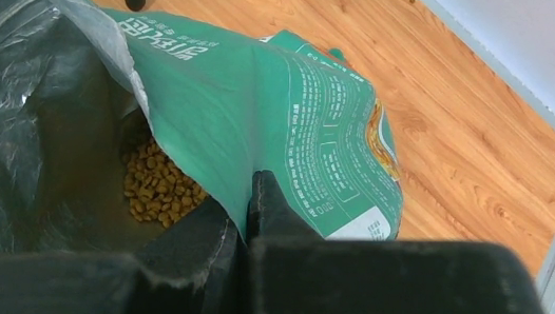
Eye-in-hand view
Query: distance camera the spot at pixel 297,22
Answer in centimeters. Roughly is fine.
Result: 51 cm
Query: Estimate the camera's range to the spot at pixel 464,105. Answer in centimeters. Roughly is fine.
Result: 57 cm
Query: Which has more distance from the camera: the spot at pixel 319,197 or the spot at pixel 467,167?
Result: the spot at pixel 467,167
